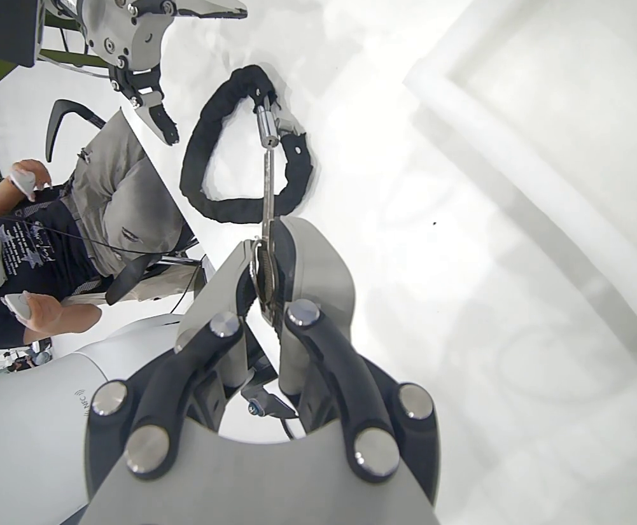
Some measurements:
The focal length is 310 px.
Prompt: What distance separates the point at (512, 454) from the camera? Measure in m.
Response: Maybe 0.289 m.

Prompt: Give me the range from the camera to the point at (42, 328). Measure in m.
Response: About 0.676 m.

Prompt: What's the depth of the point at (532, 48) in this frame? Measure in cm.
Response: I'd say 19.1 cm.

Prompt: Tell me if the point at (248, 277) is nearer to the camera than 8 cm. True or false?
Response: false

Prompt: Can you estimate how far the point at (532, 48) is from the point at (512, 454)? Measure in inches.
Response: Looks like 12.7 in.

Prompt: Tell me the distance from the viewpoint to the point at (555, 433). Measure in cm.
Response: Somewhere near 26.4 cm.

